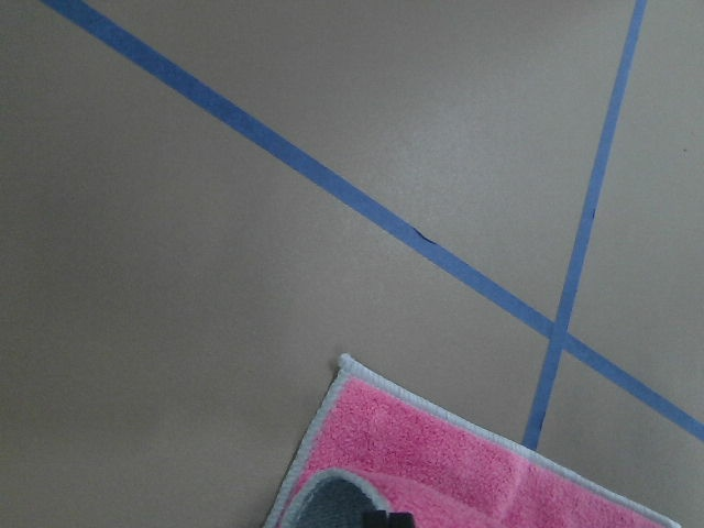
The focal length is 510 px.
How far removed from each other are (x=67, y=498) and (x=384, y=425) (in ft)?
0.392

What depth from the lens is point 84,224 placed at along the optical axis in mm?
185

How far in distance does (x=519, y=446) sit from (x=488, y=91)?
0.190 meters

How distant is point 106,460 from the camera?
0.175 metres

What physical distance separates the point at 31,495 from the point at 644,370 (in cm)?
31.2

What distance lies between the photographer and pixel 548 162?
0.300 meters

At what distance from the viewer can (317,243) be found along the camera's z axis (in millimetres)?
224

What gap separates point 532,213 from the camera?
28.6cm

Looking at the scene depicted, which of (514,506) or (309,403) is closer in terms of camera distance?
(309,403)

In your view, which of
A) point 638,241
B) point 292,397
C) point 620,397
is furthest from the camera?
point 638,241

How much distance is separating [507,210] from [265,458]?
17.7 cm

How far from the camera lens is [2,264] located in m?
0.172

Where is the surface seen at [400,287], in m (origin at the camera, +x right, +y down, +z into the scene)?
(0.023, 0.010, 0.239)

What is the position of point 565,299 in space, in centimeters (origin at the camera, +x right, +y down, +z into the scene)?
(12.0, 1.9, 28.6)

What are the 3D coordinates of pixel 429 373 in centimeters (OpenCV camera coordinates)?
(3.6, 5.0, 23.6)

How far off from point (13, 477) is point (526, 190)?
0.266 m

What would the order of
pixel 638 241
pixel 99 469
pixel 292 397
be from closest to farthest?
pixel 99 469
pixel 292 397
pixel 638 241

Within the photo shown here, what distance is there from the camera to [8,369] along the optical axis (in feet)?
0.550

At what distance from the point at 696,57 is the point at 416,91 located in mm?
281

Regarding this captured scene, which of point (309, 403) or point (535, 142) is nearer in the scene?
point (309, 403)

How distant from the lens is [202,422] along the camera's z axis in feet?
0.626

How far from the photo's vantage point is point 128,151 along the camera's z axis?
19.6 centimetres

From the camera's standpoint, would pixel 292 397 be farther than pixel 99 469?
Yes
